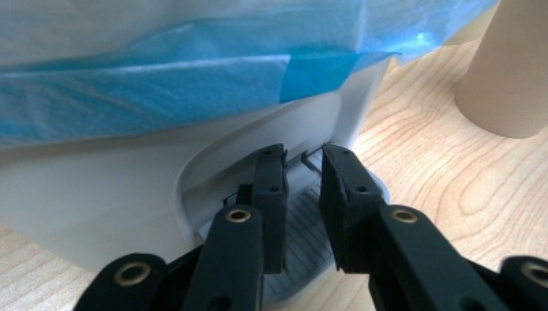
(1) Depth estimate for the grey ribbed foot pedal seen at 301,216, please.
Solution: About 4.6 inches
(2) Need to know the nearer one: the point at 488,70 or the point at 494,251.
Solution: The point at 494,251
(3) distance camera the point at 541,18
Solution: About 5.3 inches
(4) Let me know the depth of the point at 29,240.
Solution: About 4.9 inches
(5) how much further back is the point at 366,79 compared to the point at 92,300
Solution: About 2.4 inches
